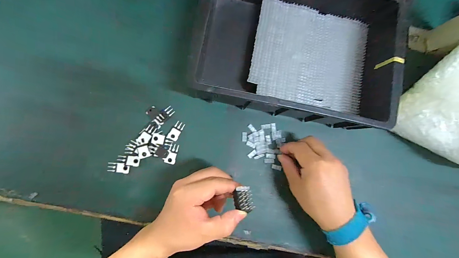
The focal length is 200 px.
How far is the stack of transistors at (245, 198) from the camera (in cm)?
25.6
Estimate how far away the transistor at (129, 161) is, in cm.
29.6
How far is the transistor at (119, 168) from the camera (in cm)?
29.7
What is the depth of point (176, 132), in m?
0.312
